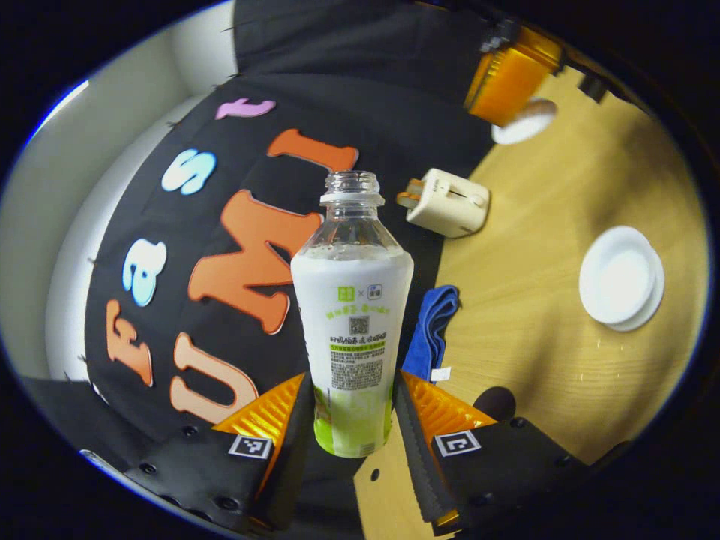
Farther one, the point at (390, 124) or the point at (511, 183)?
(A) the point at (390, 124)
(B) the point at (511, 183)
(A) the point at (390, 124)
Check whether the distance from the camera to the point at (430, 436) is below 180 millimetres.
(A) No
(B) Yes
(B) Yes
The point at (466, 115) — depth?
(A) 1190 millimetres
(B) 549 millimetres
(B) 549 millimetres
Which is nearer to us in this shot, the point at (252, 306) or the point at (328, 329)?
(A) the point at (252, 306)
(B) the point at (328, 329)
(B) the point at (328, 329)
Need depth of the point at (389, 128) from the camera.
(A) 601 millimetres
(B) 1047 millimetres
(A) 601 millimetres
